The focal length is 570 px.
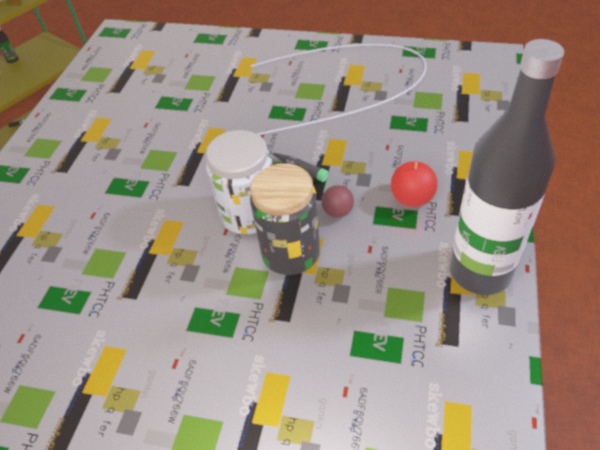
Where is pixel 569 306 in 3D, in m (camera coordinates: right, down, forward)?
(0.749, 0.225, 1.558)

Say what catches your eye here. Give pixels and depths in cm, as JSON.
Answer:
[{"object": "marker", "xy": [307, 166], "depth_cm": 79.3}, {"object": "jar", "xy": [235, 175], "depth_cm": 65.8}]

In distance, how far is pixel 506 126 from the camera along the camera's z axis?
19.71 inches

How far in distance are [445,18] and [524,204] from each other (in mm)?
2240

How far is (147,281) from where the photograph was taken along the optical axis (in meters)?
0.71

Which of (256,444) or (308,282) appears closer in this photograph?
(256,444)

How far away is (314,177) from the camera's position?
0.79 meters

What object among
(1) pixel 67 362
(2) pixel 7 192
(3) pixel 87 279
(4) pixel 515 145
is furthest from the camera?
(2) pixel 7 192

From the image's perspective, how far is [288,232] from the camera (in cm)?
62.6

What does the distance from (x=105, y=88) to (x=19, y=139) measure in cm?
16.2

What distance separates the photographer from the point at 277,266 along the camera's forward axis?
2.231ft

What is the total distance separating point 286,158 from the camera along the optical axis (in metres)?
0.81

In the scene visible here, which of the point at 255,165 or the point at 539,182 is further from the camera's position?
the point at 255,165

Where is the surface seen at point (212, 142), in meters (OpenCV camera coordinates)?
(-0.105, -0.098, 0.687)

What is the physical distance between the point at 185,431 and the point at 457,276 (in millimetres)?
346

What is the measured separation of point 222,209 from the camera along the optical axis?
2.341 ft

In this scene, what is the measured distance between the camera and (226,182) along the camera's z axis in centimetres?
66.8

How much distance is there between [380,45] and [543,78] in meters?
0.58
